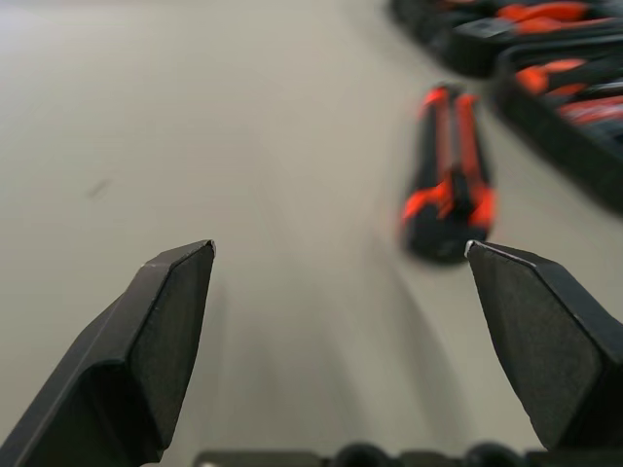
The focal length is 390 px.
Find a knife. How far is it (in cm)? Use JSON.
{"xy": [447, 176], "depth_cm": 16.4}
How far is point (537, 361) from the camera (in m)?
0.072
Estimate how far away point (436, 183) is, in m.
0.164
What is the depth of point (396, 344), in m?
0.128
